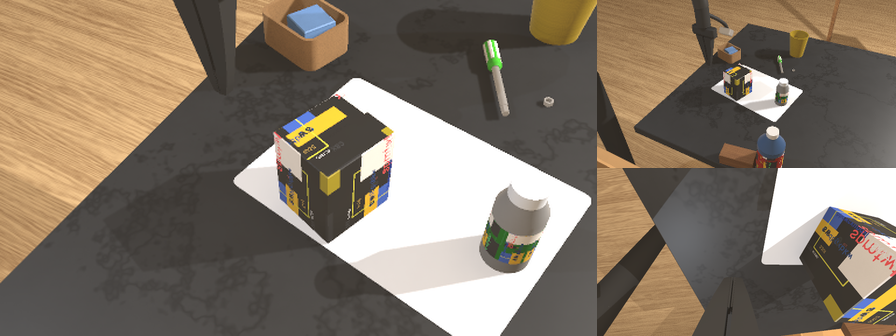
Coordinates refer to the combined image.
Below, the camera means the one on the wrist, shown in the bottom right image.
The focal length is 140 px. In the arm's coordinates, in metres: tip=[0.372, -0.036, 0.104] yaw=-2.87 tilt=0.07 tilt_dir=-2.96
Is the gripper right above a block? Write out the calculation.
Block: pixel (867, 329)
Spot straight below the gripper: (733, 239)
Error right in the picture ~ 0.291 m
Error up in the picture ~ -0.226 m
Picture right, in the arm's axes = (cos(yaw), sin(yaw)) = (cos(-2.87), sin(-2.87)) = (-0.963, -0.268)
Picture up, in the arm's axes = (-sin(yaw), cos(yaw)) = (0.268, -0.963)
Move = error right * picture right + error up * picture up = 0.291 * (-0.963, -0.268) + (-0.226) * (0.268, -0.963) = (-0.341, 0.140) m
New position = tip + move = (0.372, -0.036) + (-0.341, 0.140) = (0.031, 0.104) m
Distance to move = sqrt((-0.341)**2 + 0.140**2) = 0.369 m
Lined up (within 0.02 m)? 0.369 >= 0.02, so no
